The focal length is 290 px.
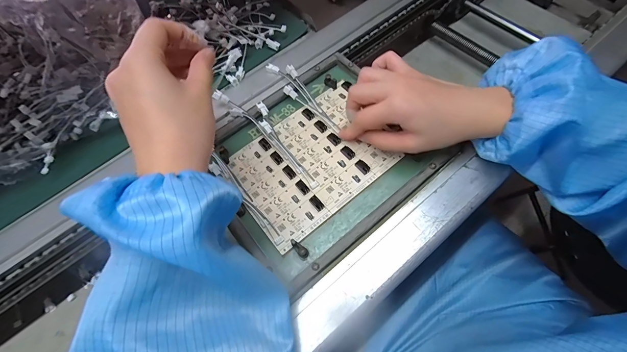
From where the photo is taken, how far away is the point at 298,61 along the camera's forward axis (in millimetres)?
381

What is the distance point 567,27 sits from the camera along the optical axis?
523 mm

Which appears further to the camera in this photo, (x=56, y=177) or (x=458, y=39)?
(x=458, y=39)

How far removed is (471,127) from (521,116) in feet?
0.12

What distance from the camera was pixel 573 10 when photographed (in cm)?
76.6

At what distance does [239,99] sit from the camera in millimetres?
362

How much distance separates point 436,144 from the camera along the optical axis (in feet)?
0.91

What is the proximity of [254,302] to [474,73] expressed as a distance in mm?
499

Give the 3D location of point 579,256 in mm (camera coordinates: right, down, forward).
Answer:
(578, 175, 628)

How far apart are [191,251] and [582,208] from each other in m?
0.35

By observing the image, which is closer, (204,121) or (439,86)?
(204,121)

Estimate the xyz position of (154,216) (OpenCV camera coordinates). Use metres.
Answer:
(-0.091, 0.023, 0.166)

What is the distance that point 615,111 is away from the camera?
24.6 cm

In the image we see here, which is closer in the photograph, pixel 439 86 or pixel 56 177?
pixel 439 86

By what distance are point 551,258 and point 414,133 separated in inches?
24.60

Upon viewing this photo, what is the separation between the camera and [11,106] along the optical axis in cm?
35.4

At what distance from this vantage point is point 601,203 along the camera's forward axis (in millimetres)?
268

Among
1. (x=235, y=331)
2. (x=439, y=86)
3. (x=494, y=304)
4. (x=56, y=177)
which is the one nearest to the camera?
(x=235, y=331)

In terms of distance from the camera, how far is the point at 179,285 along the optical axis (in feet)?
0.62

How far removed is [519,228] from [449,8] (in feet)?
1.75

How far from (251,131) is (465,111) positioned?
23.2cm

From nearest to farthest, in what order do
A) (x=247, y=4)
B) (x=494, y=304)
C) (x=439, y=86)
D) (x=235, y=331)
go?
(x=235, y=331) < (x=439, y=86) < (x=494, y=304) < (x=247, y=4)

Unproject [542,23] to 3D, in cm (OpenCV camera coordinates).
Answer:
(43.1, -28.8, 54.3)
